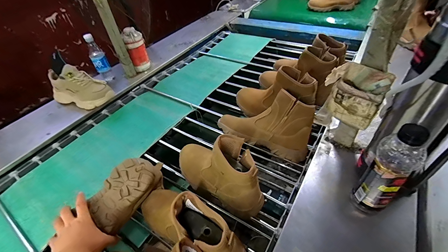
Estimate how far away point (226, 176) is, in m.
0.493
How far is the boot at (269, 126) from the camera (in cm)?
68.5
